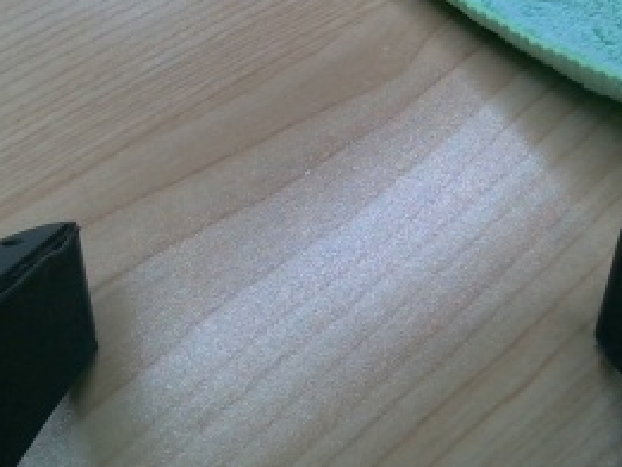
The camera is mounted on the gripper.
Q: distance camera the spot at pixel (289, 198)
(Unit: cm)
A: It's about 10.9 cm away.
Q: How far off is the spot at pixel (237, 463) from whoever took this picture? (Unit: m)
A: Estimated at 0.088 m.
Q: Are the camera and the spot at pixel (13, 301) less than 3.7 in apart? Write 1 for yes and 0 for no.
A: 1
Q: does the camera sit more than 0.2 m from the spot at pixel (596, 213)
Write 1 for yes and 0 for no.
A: 0
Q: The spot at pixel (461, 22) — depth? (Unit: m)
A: 0.129 m or so.
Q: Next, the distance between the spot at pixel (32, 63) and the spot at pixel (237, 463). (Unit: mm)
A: ~102 mm
